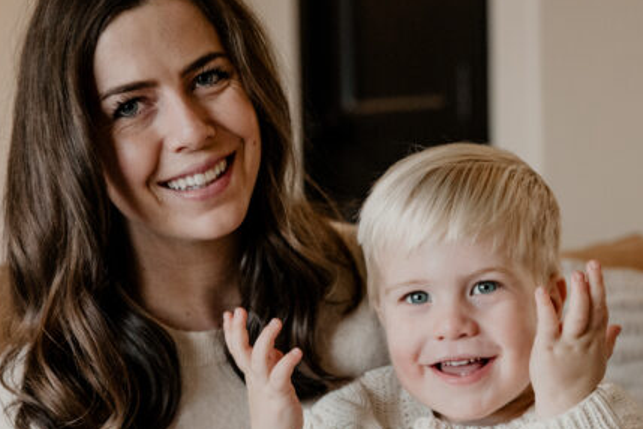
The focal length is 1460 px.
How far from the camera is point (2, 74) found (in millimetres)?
3878

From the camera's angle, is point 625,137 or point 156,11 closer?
point 156,11

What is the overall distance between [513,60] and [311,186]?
1159mm

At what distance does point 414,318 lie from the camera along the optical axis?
140 cm

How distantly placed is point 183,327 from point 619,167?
154 centimetres

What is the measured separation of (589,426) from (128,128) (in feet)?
1.92

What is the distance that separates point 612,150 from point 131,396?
65.3 inches

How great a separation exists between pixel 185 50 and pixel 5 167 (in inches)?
11.0

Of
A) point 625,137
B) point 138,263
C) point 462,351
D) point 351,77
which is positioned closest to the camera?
point 462,351

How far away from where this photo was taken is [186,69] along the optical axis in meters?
1.56

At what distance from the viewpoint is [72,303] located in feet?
5.06

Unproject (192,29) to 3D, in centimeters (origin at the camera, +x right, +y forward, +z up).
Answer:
(-13, 157, 19)

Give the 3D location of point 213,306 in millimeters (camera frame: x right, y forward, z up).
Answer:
(-120, 1655, -104)

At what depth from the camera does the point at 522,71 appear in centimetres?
298

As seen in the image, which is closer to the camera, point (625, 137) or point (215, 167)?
point (215, 167)

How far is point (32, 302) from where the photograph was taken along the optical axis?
1575mm

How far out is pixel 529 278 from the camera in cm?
139

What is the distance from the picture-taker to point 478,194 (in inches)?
54.3

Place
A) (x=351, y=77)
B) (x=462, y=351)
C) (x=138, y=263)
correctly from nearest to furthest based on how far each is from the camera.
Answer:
(x=462, y=351), (x=138, y=263), (x=351, y=77)

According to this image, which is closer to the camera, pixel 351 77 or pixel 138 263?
pixel 138 263

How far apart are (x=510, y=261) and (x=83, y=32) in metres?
0.50

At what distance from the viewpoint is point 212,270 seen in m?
1.65

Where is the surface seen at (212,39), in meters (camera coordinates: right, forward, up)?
(-0.11, 1.59, 0.18)
